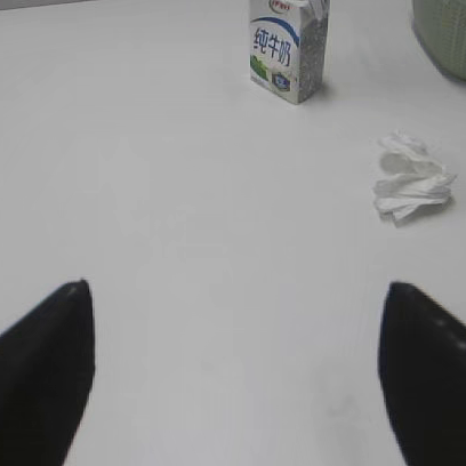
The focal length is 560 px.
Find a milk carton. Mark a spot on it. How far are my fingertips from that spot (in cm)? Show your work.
Where the fingertips would meet: at (233, 321), depth ≈ 12.0 cm
Milk carton: at (289, 3), depth ≈ 45.2 cm
Forward = object depth - fingertip depth = 45.2 - 12.0 = 33.2 cm
Right of the fingertips ≈ 5.1 cm
Down from the fingertips ≈ -16.7 cm
Total distance = √(forward² + right² + down²) = √(33.2² + 5.1² + (-16.7)²) = 37.5 cm
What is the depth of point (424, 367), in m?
0.10
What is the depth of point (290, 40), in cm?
47.2
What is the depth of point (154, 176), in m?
0.47
